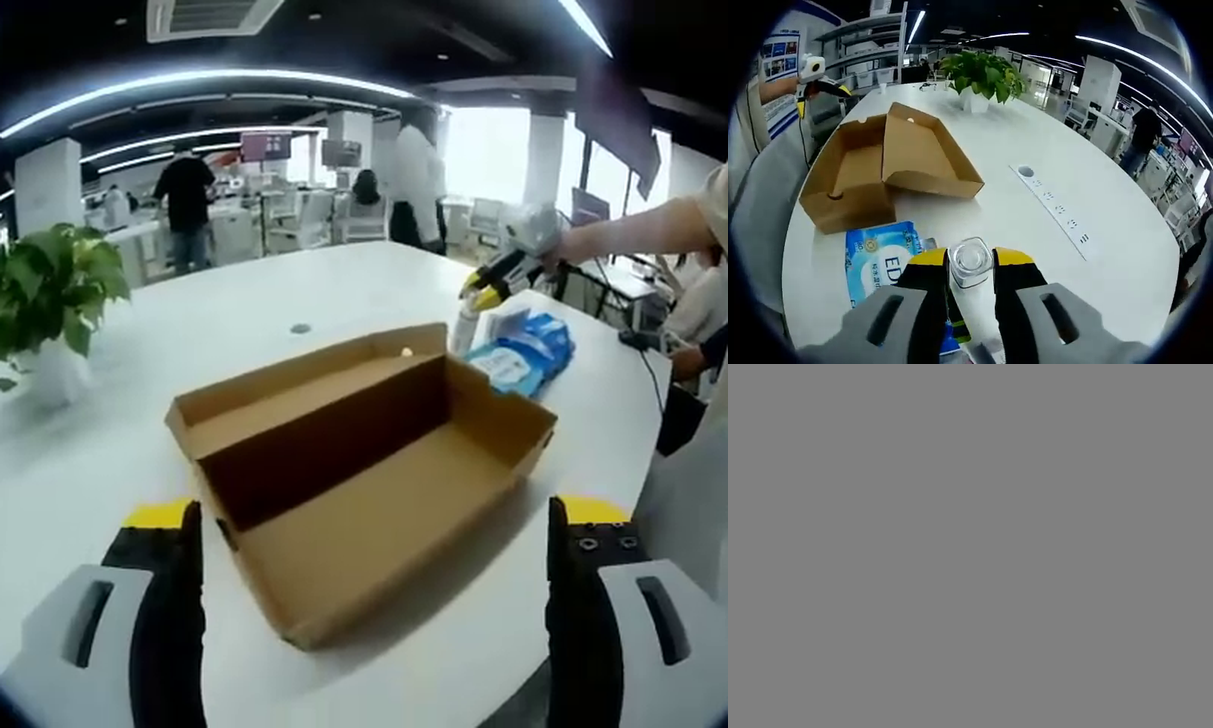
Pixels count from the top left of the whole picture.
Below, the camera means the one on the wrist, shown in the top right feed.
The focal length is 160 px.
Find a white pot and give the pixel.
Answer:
(974,102)

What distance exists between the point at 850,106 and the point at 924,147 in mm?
2752

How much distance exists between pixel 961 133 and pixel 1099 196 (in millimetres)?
468

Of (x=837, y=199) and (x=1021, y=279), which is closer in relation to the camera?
(x=1021, y=279)

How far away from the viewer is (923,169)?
26.9 cm

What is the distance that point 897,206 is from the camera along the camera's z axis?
0.866 ft

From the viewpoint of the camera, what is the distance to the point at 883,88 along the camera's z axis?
1040 mm

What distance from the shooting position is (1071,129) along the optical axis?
0.741 metres

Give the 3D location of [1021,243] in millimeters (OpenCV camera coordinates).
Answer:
(80, 104, 235)

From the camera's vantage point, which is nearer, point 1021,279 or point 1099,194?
point 1021,279

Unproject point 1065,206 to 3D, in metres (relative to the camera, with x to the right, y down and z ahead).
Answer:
(0.209, 0.060, 0.306)

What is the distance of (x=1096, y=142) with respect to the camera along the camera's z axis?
7.042 feet

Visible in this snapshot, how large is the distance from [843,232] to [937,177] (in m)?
0.200

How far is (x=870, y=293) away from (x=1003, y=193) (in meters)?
0.285

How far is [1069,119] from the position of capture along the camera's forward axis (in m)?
2.589

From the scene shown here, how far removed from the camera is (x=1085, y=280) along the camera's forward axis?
17.5 centimetres

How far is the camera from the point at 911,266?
3.01 inches

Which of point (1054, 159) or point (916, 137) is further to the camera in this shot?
point (1054, 159)
